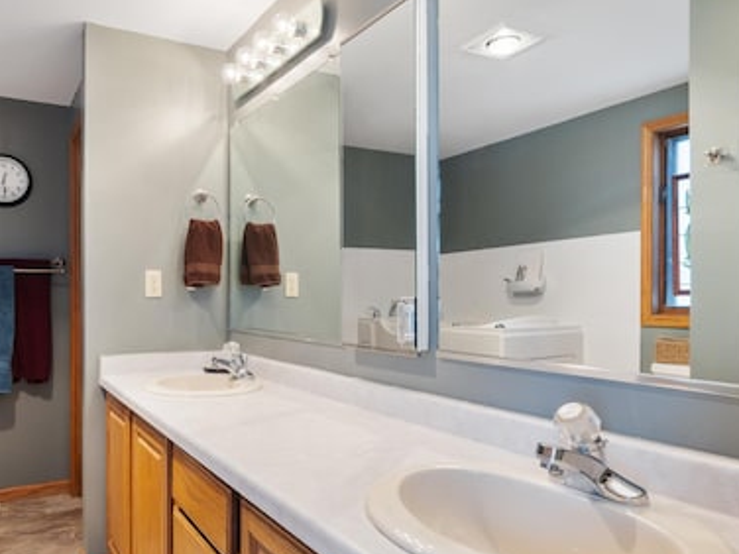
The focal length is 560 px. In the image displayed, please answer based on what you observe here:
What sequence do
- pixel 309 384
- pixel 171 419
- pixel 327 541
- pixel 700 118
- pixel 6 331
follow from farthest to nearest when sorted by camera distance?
1. pixel 6 331
2. pixel 309 384
3. pixel 171 419
4. pixel 700 118
5. pixel 327 541

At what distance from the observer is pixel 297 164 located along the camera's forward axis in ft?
6.71

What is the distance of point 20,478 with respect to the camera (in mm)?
2821

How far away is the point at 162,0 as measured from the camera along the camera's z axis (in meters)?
2.07

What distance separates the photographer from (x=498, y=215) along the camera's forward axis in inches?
51.8

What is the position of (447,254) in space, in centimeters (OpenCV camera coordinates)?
(18, -5, 142)

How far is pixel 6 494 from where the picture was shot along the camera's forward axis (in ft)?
9.08

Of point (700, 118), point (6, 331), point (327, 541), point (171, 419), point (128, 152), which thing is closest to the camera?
point (327, 541)

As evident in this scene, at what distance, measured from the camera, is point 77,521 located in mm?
2583

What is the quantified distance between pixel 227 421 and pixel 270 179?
1100 mm

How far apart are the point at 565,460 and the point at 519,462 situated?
19 cm

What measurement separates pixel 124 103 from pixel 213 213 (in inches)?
22.7

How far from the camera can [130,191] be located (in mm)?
2223

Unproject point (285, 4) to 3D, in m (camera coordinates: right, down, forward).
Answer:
(-0.32, -0.99, 2.09)

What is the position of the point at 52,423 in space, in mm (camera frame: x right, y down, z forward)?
(-1815, 837, 2934)

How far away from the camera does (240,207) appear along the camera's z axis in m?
2.38

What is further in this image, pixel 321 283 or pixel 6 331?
pixel 6 331

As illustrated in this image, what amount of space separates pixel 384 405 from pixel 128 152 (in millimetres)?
1521

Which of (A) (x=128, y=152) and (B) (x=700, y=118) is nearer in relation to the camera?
(B) (x=700, y=118)

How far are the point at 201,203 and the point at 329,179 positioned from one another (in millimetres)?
810

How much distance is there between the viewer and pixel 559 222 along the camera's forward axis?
120 cm

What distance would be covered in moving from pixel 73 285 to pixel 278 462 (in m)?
2.49

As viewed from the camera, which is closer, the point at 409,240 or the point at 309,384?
the point at 409,240
